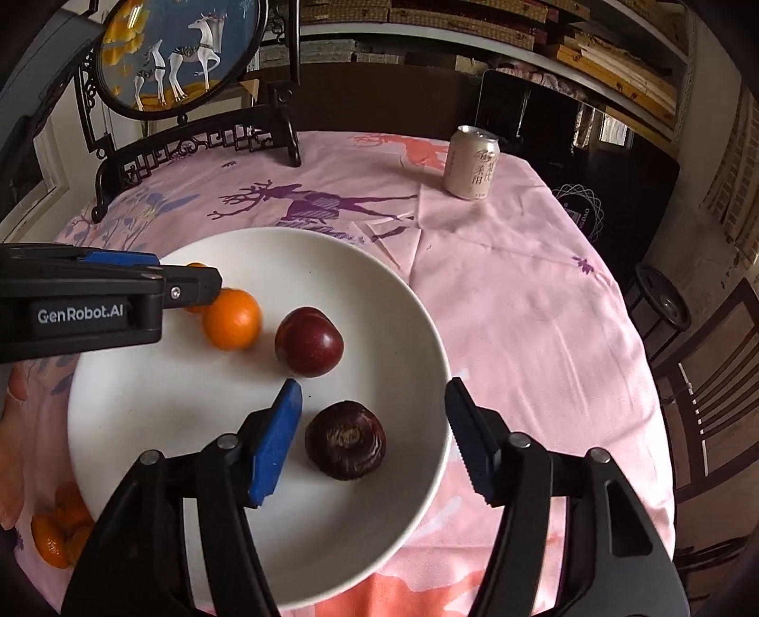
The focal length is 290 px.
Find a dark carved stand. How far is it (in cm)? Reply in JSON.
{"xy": [190, 138], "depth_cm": 35.0}
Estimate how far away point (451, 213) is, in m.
0.31
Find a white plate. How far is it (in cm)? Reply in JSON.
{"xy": [190, 407], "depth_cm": 14.8}
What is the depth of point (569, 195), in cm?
86.7
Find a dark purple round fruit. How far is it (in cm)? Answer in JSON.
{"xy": [346, 440], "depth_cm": 13.0}
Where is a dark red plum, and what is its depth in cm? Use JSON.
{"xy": [308, 348], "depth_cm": 14.8}
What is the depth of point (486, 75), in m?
0.67
